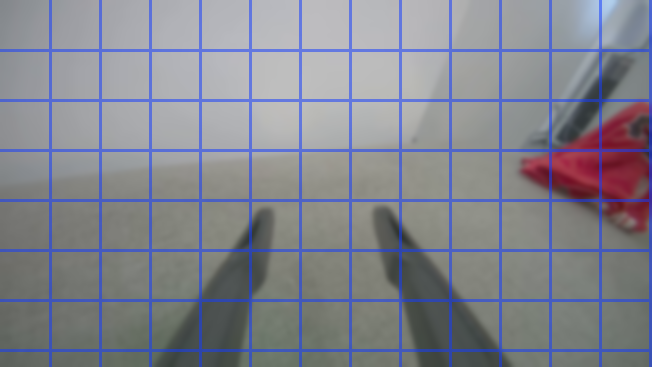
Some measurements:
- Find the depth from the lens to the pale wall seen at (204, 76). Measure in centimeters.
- Approximately 37.9 centimeters
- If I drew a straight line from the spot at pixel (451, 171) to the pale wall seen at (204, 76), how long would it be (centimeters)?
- Approximately 39.4 centimeters
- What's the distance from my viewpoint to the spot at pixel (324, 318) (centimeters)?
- Approximately 15.0 centimeters
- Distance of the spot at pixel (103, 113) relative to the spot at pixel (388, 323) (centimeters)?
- Approximately 43.8 centimeters
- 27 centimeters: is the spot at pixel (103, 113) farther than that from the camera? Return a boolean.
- True
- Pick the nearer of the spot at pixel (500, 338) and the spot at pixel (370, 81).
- The spot at pixel (500, 338)
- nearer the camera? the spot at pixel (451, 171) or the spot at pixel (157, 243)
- The spot at pixel (157, 243)
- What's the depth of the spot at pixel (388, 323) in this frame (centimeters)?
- Approximately 15.3 centimeters
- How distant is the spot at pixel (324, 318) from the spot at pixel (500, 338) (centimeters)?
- Approximately 11.9 centimeters
